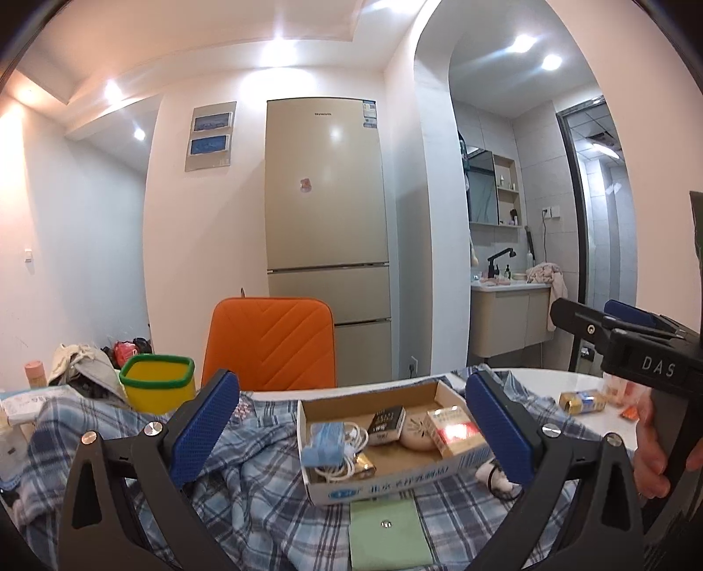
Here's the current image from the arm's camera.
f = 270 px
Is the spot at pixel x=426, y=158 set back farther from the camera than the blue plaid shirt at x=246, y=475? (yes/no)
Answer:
yes
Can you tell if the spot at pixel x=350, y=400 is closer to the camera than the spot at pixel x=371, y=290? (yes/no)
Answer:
yes
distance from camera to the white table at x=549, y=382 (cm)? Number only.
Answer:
43.2
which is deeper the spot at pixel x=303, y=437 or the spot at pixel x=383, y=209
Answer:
spot at pixel x=383, y=209
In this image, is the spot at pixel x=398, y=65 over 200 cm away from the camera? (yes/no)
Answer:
no
